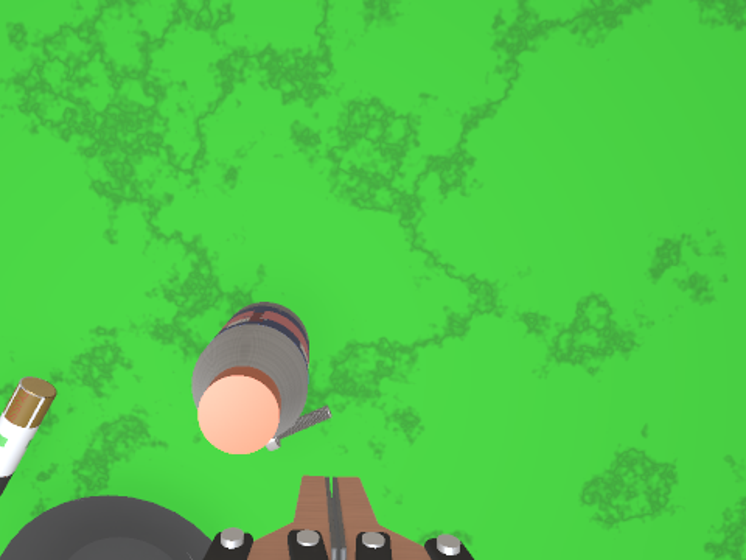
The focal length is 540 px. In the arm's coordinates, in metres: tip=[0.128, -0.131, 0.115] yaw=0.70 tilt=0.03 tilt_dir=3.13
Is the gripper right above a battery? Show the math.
Battery: pixel (10, 437)
Going straight down, the gripper lands at: (320, 352)
Error right in the image ≈ -0.169 m
Error up in the image ≈ -0.049 m
Image right, in the arm's axes = (cos(yaw), sin(yaw)) = (cos(0.70), sin(0.70)) = (0.765, 0.644)
Image up, in the arm's axes = (-sin(yaw), cos(yaw)) = (-0.644, 0.765)
Move = error right * image right + error up * image up = -0.169 * (0.765, 0.644) + (-0.049) * (-0.644, 0.765) = (-0.098, -0.146) m
New position = tip + move = (0.128, -0.131) + (-0.098, -0.146) = (0.030, -0.277) m
Length of the move = sqrt((-0.098)^2 + (-0.146)^2) = 0.176 m
Lined up (within 0.02 m)? 0.176 >= 0.02, so no
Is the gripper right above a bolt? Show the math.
Bolt: pixel (302, 425)
Going straight down, the gripper lands at: (320, 352)
Error right in the image ≈ -0.009 m
Error up in the image ≈ -0.038 m
Image right, in the arm's axes = (cos(yaw), sin(yaw)) = (cos(0.70), sin(0.70)) = (0.765, 0.644)
Image up, in the arm's axes = (-sin(yaw), cos(yaw)) = (-0.644, 0.765)
Move = error right * image right + error up * image up = -0.009 * (0.765, 0.644) + (-0.038) * (-0.644, 0.765) = (0.018, -0.035) m
New position = tip + move = (0.128, -0.131) + (0.018, -0.035) = (0.146, -0.166) m
Length of the move = sqrt(0.018^2 + (-0.035)^2) = 0.039 m
Lined up (within 0.02 m)? 0.039 >= 0.02, so no
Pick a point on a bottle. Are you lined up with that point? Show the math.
Bottle: pixel (252, 378)
Going straight down, the gripper lands at: (320, 352)
Error right in the image ≈ -0.026 m
Error up in the image ≈ 0.017 m (measured in the arm's xy plane; from this camera angle, the point appears below the landing spot)
Image right, in the arm's axes = (cos(yaw), sin(yaw)) = (cos(0.70), sin(0.70)) = (0.765, 0.644)
Image up, in the arm's axes = (-sin(yaw), cos(yaw)) = (-0.644, 0.765)
Move = error right * image right + error up * image up = -0.026 * (0.765, 0.644) + 0.017 * (-0.644, 0.765) = (-0.031, -0.004) m
New position = tip + move = (0.128, -0.131) + (-0.031, -0.004) = (0.097, -0.135) m
Length of the move = sqrt((-0.031)^2 + (-0.004)^2) = 0.031 m
Lined up (within 0.02 m)? 0.031 >= 0.02, so no
